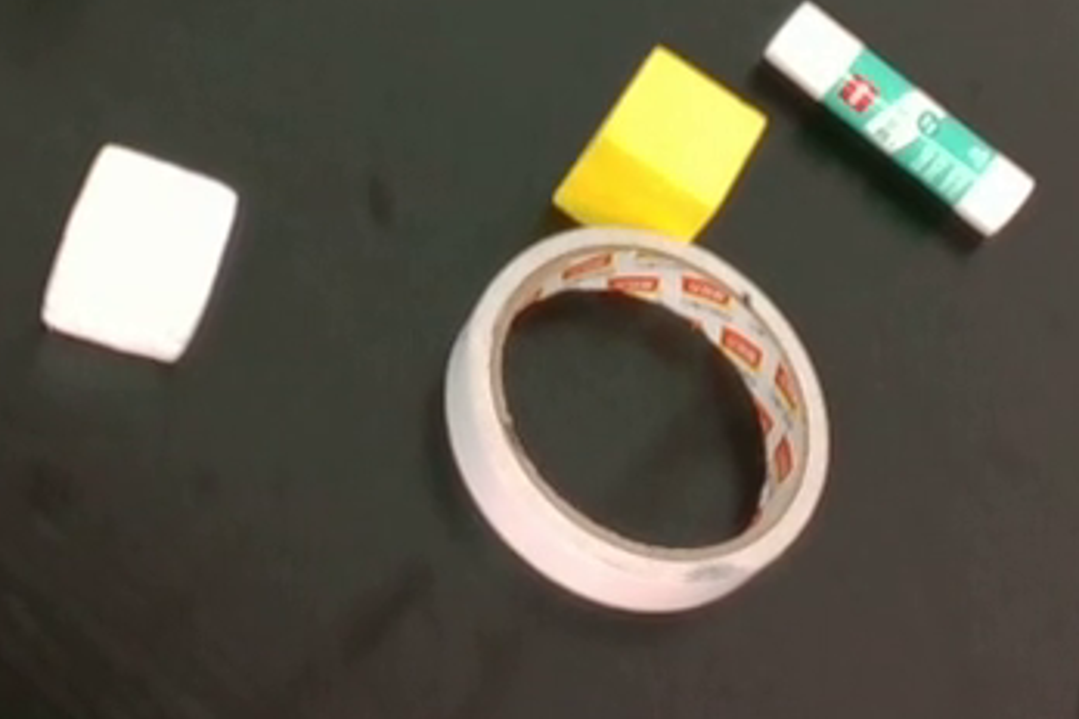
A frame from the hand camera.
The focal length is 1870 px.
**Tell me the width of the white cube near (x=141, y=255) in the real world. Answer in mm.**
I'd say 35 mm.

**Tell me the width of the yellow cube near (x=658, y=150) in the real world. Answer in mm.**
I'd say 37 mm.

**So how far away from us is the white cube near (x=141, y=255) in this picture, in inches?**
Around 16.6 in.

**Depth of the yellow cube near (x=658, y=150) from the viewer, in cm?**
It's about 47.3 cm away.

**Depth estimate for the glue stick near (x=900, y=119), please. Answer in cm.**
Estimated at 53.7 cm.

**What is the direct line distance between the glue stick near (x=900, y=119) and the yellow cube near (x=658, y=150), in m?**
Close to 0.099 m.

